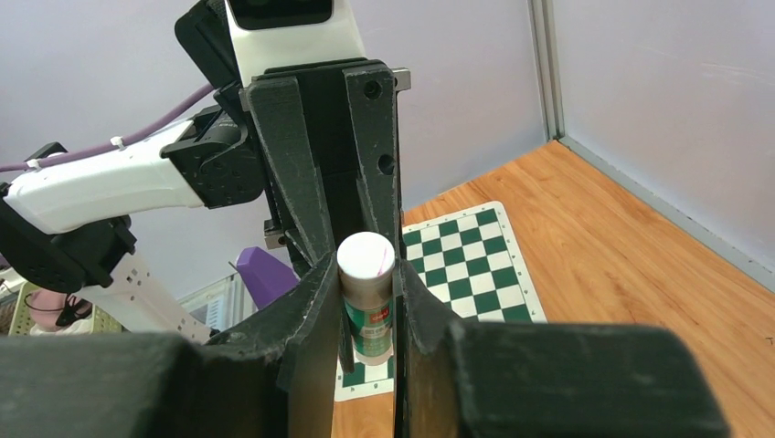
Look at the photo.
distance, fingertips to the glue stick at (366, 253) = 0.018 meters
